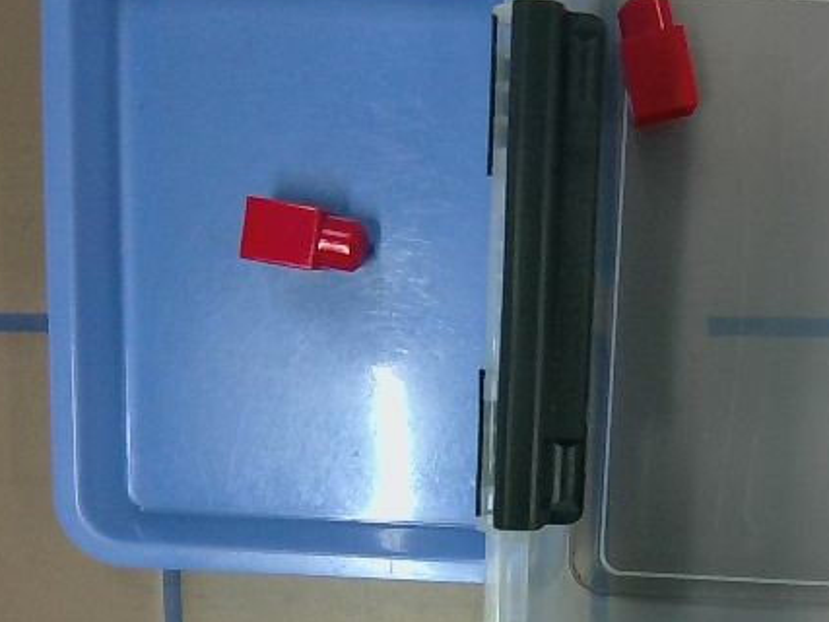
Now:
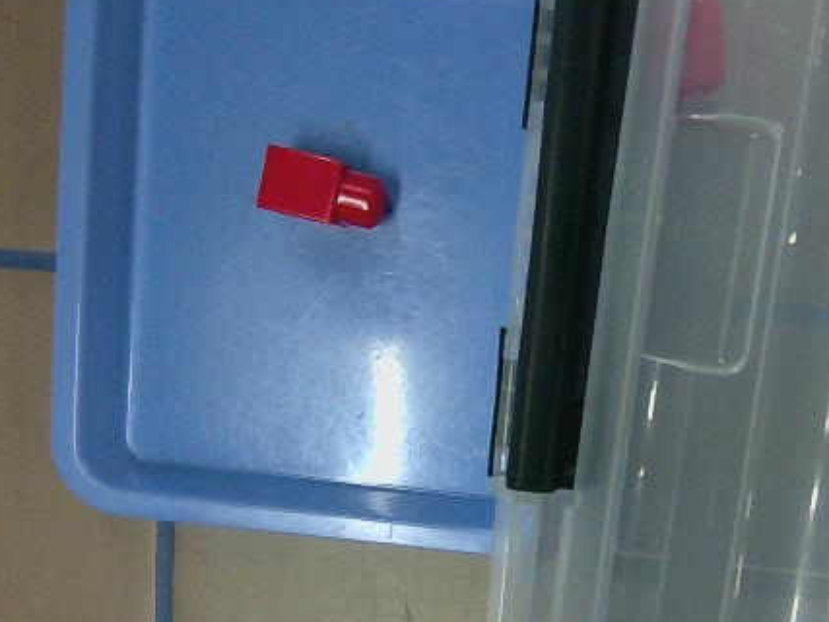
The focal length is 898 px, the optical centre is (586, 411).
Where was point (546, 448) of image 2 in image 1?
[529, 485]
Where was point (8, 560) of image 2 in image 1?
[20, 616]
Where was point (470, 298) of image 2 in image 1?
[456, 332]
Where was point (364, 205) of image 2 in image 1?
[345, 248]
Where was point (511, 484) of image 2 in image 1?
[498, 523]
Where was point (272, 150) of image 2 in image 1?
[252, 202]
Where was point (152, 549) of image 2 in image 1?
[159, 597]
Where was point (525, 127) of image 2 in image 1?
[490, 173]
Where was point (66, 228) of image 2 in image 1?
[56, 290]
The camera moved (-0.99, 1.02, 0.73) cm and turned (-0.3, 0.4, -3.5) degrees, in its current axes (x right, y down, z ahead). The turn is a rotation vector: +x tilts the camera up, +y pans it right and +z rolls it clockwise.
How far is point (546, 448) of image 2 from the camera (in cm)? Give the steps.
In image 1: (529, 485)
Lens distortion: small
With the camera's turn undone = (529, 485) rotated by (0.3, -0.4, 3.5) degrees = (518, 476)
Parallax in x = 518 - 546 = -28 px
Pixels from centre = 518 - 586 = -68 px
Depth = (focal length · move right - pixels from centre · move ahead) / parallax = (898 · (-0.99) - (-68) · 0.73) / (-28) = (-889.02 - (-49.64)) / (-28) = -839.38 / (-28) = 30.0 cm
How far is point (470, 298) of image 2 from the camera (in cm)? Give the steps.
In image 1: (456, 332)
Lens distortion: small
With the camera's turn undone = (456, 332) rotated by (0.3, -0.4, 3.5) degrees = (455, 319)
Parallax in y = 319 - 298 = 21 px
Pixels from centre = 319 - 411 = -92 px
Depth = (focal length · move down - pixels from centre · move ahead) / parallax = (898 · 1.02 - (-92) · 0.73) / 21 = (915.96 - (-67.16)) / 21 = 983.12 / 21 = 46.8 cm
